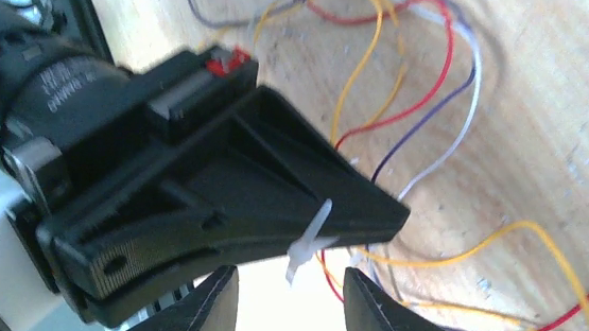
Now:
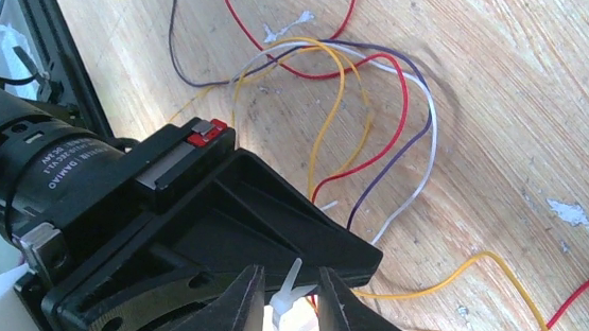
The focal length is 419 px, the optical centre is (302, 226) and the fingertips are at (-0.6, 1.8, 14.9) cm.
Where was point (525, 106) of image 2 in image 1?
[583, 65]
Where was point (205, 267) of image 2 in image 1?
[220, 209]
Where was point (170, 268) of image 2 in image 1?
[181, 207]
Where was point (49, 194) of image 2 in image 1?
[48, 115]
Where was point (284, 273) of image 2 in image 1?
[305, 221]
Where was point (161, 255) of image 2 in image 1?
[173, 191]
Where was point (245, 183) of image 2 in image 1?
[266, 123]
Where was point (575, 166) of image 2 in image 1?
out of view
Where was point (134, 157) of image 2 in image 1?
[145, 82]
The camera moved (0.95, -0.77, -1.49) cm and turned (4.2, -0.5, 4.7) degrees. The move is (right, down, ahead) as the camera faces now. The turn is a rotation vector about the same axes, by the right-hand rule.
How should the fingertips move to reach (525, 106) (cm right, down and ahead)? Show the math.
Match in image 1: (583, 65)
Lens distortion: small
Corrected for the turn = (583, 65) rotated by (-4.2, 0.5, -4.7) degrees = (568, 77)
Parallax in x = 568 − 525 = 43 px
Pixels from centre = 568 − 302 = 266 px
Depth = (focal length × move right − pixels from centre × move ahead) ÷ parallax = (419 × 0.95 − 266 × (-1.49)) ÷ 43 = (398.05 − (-396.34)) ÷ 43 = 794.39 ÷ 43 = 18.5 cm
Right of the camera ≈ 10.0 cm
Down from the camera ≈ -5.4 cm
From the fingertips = (right, down, depth) − fingertips = (10.0, -5.4, 18.5) − (-0.6, 1.8, 14.9) = (10.6, -7.2, 3.6) cm
Would the fingertips close on that exact spot? no
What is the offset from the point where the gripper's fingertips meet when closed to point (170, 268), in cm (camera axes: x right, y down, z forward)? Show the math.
Match in image 1: (181, 207)
Lens distortion: small, but there's too little parallax to triangulate reliably
Depth by eye ≈ 14.5 cm
Right of the camera = (x − centre x) × depth ÷ focal length = (170 − 302) × 14.5 ÷ 419 = -4.6 cm
Down from the camera = (y − centre y) × depth ÷ focal length = (268 − 226) × 14.5 ÷ 419 = 1.5 cm
From the fingertips = (right, down, depth) − fingertips = (-4.6, 1.5, 14.5) − (-0.6, 1.8, 14.9) = (-4.0, -0.3, -0.4) cm
Would the fingertips close on that exact spot? maybe
